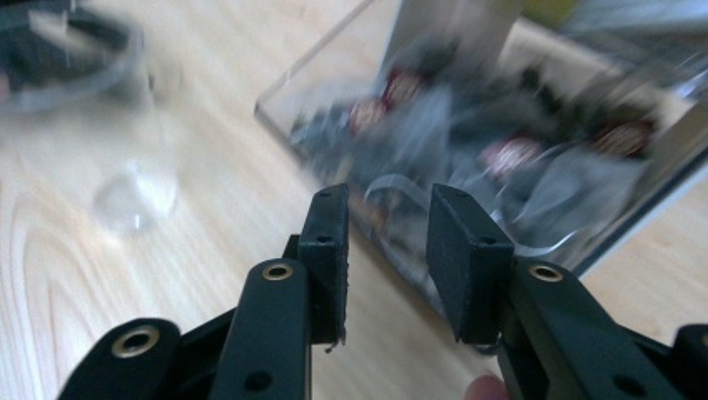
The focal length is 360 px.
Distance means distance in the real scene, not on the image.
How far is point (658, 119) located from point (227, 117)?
0.796ft

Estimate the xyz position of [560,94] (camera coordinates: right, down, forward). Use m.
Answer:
(0.081, -0.042, 0.142)

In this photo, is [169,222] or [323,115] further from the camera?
[169,222]

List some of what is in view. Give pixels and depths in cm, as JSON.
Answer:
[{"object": "dark packets", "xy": [501, 159], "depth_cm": 13.5}]

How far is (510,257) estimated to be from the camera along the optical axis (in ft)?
0.24

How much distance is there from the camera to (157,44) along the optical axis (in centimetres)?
31.9

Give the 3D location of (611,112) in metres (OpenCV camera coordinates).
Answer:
(0.091, -0.031, 0.127)

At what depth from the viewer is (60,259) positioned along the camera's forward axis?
18.5 cm

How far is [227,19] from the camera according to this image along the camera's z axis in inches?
14.07

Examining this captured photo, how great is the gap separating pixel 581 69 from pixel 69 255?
254mm

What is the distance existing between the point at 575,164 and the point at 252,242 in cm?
15.6

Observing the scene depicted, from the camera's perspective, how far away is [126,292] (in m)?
0.18

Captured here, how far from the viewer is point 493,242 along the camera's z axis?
0.241 ft

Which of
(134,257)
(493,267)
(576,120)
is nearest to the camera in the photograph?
(493,267)

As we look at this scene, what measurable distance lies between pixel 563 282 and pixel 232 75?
29.2 centimetres

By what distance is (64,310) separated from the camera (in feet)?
0.55

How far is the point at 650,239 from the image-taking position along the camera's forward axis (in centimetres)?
22.2

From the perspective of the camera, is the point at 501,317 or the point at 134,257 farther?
the point at 134,257
